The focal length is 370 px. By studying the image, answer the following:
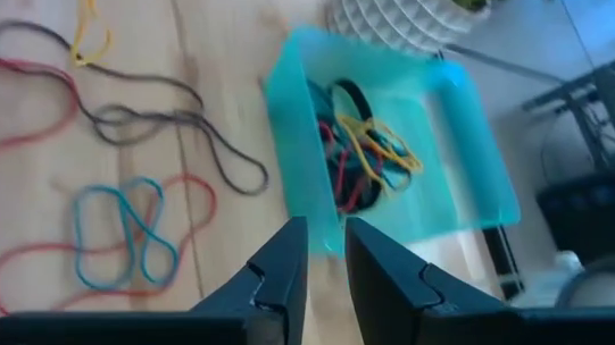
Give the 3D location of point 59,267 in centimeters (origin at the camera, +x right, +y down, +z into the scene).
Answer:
(-14.3, 5.5, 20.9)

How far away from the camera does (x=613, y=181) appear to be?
216.0 cm

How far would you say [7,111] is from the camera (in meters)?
0.220

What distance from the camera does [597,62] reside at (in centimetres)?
398.0

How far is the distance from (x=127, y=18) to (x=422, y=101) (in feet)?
1.137

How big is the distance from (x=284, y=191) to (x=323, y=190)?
0.197ft

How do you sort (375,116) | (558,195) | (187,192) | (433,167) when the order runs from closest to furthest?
(187,192) < (375,116) < (433,167) < (558,195)

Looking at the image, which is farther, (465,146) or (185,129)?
(465,146)

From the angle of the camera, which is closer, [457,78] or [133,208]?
[133,208]

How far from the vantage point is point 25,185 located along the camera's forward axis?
213mm

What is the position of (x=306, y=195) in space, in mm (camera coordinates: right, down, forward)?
(-1, 18, 284)

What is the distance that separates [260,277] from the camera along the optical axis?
68mm

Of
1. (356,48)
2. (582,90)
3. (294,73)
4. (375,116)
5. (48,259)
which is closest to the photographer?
(48,259)

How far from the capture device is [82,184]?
230mm

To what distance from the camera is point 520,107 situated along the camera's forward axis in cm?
277.6

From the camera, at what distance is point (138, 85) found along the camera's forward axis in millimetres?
273

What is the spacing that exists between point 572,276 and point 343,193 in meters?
0.172

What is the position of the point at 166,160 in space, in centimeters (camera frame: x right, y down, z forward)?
(-10.2, -0.9, 26.6)

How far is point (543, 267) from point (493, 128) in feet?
2.947

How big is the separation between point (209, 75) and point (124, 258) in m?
0.163

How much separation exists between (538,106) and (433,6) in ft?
10.037

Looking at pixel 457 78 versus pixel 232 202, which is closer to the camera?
pixel 232 202

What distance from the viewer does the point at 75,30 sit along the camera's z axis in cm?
26.0
